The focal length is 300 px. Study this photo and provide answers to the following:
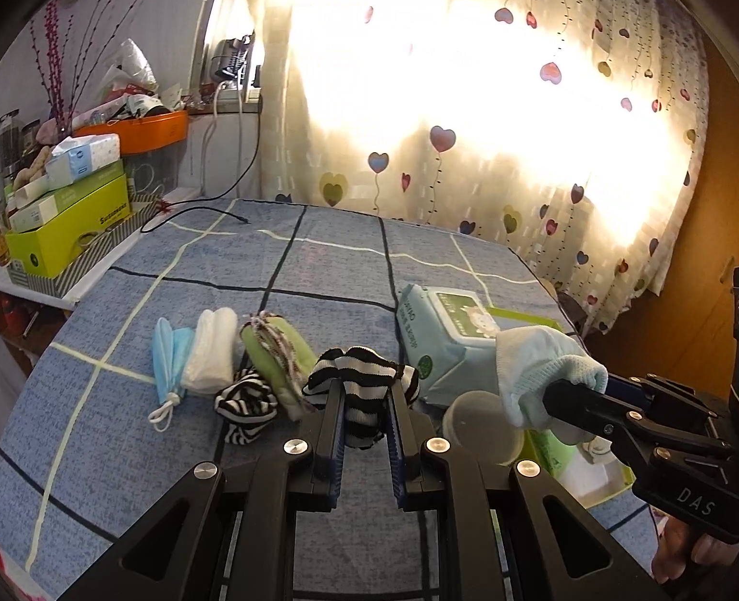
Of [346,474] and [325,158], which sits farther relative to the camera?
[325,158]

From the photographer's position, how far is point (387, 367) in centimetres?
11.8

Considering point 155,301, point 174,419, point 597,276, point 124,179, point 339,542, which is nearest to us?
point 339,542

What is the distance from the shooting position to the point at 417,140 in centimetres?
61.7

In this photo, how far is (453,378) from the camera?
24.3cm

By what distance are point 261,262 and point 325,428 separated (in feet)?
1.181

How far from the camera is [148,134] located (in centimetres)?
40.6

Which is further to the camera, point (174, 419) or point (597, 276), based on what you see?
point (597, 276)

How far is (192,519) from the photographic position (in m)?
0.043

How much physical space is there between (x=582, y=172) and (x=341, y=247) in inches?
30.29

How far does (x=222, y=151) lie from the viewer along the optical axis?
2.003 ft

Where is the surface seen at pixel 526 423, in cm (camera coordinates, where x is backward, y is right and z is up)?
(-12.9, 8.2, -6.3)

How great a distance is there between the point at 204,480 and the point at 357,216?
0.588 metres

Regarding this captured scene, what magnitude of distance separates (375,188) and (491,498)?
624 millimetres

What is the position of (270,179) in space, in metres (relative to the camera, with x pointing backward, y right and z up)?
(-0.569, -0.209, 0.259)

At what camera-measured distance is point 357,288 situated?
1.308ft

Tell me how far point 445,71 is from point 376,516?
0.784 metres

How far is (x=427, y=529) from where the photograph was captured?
175 mm

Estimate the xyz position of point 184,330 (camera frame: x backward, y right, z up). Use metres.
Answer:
(-0.258, -0.187, -0.028)

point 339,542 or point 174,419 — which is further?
point 174,419

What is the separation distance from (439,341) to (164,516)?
254mm

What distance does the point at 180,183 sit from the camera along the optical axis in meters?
0.635

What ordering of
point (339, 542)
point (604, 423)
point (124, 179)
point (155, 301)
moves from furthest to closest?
point (124, 179), point (155, 301), point (339, 542), point (604, 423)
